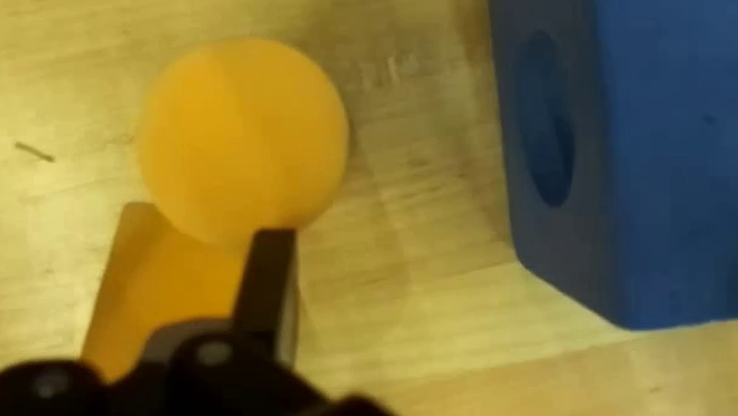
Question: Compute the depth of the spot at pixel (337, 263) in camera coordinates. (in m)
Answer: Depth: 0.234 m.

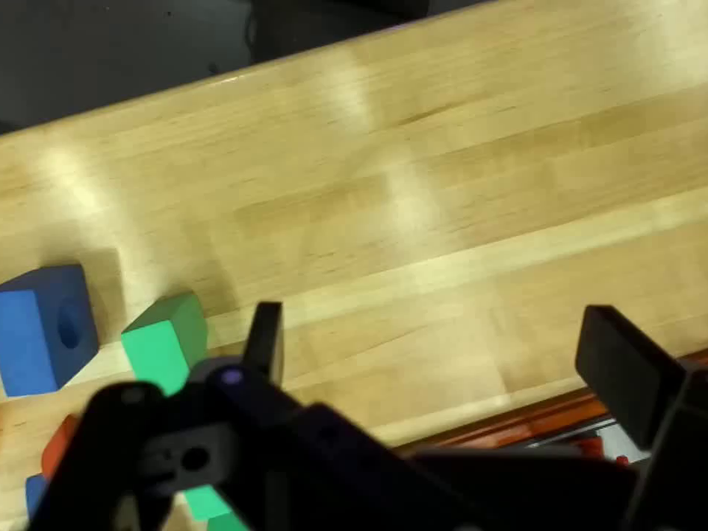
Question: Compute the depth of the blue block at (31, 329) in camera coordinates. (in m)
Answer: Depth: 0.350 m.

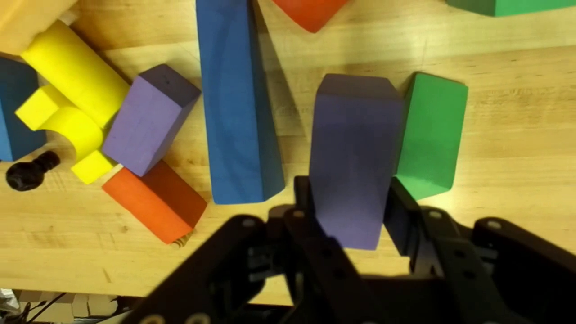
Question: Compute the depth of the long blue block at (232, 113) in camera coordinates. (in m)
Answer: Depth: 0.218 m.

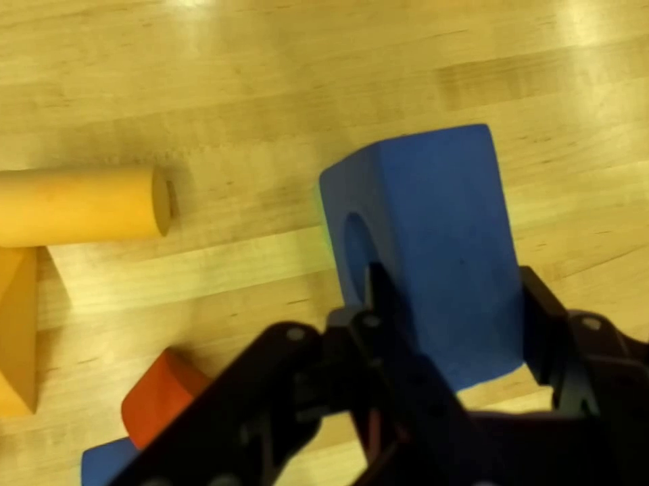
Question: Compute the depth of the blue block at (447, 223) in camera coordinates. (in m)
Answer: Depth: 0.140 m.

